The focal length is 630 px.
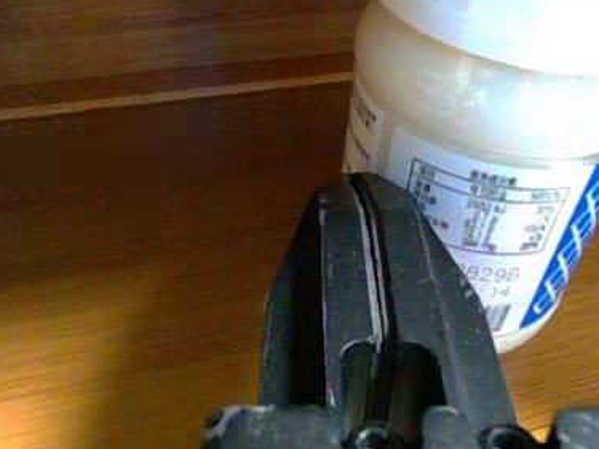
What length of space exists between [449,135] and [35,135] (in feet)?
0.509

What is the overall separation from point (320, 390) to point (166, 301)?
0.329ft

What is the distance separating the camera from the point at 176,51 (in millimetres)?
228

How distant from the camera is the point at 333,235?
84 mm

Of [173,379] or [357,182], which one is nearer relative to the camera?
[357,182]

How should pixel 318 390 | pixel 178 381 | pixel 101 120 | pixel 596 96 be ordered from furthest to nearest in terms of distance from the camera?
pixel 101 120 > pixel 178 381 > pixel 596 96 > pixel 318 390

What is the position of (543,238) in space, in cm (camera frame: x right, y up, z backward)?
(4.3, -0.2, -11.0)

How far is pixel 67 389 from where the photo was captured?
0.145 m

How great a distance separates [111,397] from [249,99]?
0.115 m

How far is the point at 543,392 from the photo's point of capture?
14.0cm

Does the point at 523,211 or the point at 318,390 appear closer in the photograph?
the point at 318,390

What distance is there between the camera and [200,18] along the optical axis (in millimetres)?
221

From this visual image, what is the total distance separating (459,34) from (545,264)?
0.050 metres

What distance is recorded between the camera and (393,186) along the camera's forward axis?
102 mm

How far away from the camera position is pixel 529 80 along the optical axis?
3.61 inches

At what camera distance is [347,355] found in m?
0.070

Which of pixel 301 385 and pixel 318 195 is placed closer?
pixel 301 385

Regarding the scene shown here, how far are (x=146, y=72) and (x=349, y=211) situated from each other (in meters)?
0.163

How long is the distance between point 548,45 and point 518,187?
0.080 ft

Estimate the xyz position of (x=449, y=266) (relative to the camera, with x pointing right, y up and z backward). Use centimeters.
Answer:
(1.9, -0.5, -8.1)

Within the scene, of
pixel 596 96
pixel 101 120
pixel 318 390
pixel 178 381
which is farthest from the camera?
pixel 101 120

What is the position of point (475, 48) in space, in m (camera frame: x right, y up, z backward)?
(0.026, 0.026, -0.089)

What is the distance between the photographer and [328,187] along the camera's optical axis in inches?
3.85
